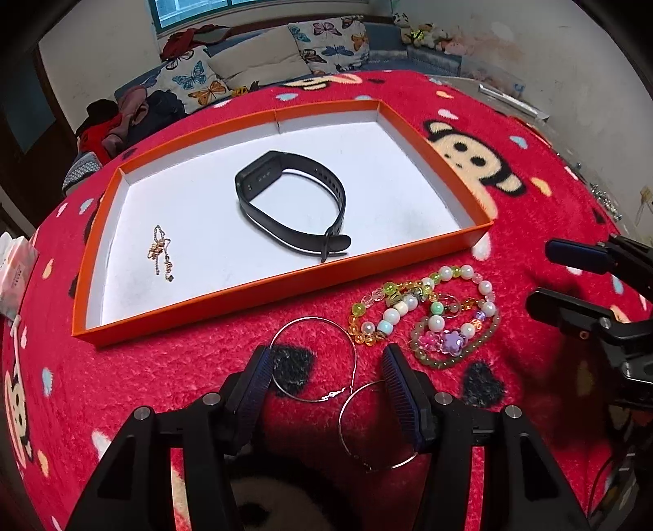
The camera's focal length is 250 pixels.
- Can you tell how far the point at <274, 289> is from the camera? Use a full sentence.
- Looking through the camera, the point at <274, 289> is about 13.0 cm away.
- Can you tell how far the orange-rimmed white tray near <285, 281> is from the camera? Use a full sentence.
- Looking through the camera, the orange-rimmed white tray near <285, 281> is about 12.5 cm away.
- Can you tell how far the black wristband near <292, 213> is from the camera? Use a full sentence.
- Looking through the camera, the black wristband near <292, 213> is about 17.6 cm away.
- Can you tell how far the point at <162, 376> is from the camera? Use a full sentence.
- Looking through the camera, the point at <162, 376> is about 12.4 cm away.
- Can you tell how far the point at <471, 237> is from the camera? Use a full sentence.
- Looking through the camera, the point at <471, 237> is about 14.7 cm away.
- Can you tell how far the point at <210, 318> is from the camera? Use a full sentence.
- Looking through the camera, the point at <210, 318> is about 14.2 cm away.
